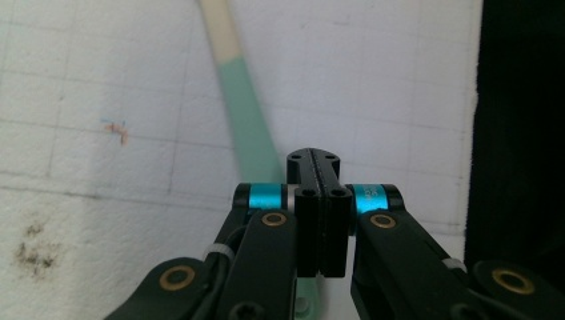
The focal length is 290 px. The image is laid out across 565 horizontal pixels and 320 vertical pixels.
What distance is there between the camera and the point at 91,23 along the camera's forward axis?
0.382ft

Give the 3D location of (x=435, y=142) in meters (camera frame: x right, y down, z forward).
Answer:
(0.065, -0.008, 0.122)

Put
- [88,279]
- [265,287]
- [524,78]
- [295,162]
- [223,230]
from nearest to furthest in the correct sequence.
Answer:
1. [265,287]
2. [223,230]
3. [295,162]
4. [88,279]
5. [524,78]

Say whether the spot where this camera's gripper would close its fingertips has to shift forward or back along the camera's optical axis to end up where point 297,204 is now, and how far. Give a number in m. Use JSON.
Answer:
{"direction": "back", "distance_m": 0.039}

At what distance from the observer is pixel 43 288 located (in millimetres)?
111

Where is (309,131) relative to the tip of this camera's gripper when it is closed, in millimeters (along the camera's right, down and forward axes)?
(1, -19, 6)

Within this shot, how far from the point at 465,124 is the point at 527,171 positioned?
181 millimetres

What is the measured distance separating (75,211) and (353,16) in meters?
0.139

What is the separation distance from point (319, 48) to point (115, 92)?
0.279 ft

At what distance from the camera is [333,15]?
12.2 centimetres

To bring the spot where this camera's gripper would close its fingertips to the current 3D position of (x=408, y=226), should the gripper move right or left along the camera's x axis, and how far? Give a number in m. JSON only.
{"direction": "right", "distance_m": 0.019}

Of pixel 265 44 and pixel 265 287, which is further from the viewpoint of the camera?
pixel 265 44

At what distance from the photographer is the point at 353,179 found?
0.120 meters

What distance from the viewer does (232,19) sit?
0.120 m

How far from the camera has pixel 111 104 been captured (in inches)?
4.55

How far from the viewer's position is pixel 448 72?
124mm

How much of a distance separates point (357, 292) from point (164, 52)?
0.112 metres

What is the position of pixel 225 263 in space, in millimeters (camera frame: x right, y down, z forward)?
(-12, 22, 61)

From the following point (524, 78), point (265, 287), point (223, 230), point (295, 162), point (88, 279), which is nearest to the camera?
point (265, 287)

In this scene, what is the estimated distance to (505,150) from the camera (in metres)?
0.247

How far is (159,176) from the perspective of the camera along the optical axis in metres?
0.115

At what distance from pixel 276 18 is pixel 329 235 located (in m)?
0.092

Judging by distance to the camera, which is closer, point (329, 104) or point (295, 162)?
point (295, 162)

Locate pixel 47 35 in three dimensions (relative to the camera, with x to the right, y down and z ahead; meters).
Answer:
(-0.094, -0.050, 0.115)

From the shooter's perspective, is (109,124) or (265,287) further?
(109,124)

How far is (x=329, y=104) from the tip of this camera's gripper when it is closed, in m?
0.033

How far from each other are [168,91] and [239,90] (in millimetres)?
29
